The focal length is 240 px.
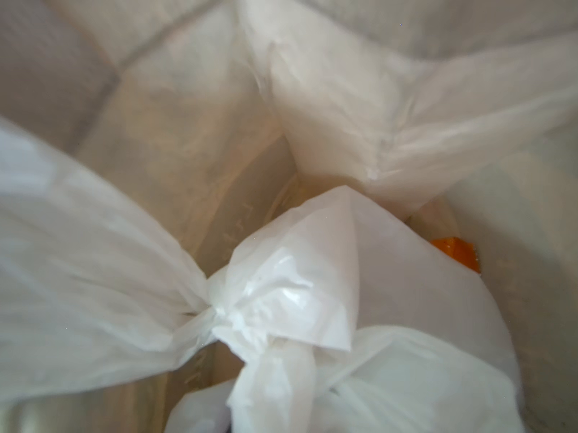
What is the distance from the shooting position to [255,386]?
0.069 metres

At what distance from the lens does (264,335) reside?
8.6cm

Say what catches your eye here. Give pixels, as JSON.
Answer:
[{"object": "white plastic bag", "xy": [298, 300]}]

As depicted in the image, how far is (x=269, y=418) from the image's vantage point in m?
0.059

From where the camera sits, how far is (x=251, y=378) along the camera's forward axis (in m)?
0.072

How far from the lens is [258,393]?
66 millimetres

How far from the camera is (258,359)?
0.264 ft
